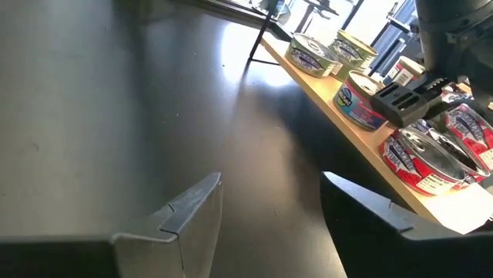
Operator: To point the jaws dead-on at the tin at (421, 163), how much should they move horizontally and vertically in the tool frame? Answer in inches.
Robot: The gripper should go 6.5in to the right and 2.3in down.
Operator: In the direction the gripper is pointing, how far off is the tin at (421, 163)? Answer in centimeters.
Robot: Roughly 13.6cm.
